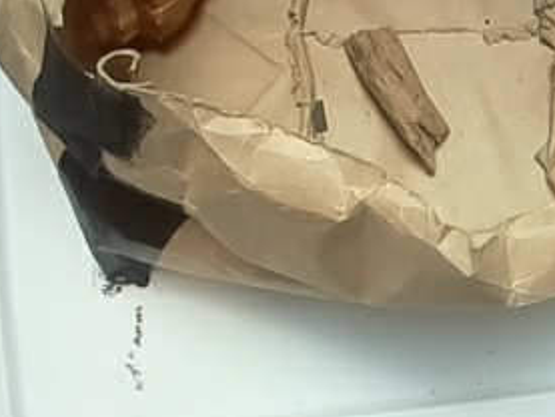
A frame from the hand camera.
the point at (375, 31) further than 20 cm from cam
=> yes
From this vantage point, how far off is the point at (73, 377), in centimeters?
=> about 34.2 cm
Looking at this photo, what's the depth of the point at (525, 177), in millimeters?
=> about 313 mm
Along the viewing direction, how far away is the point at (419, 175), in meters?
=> about 0.322 m
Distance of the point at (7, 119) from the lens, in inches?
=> about 14.9 in
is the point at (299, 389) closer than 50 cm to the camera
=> yes
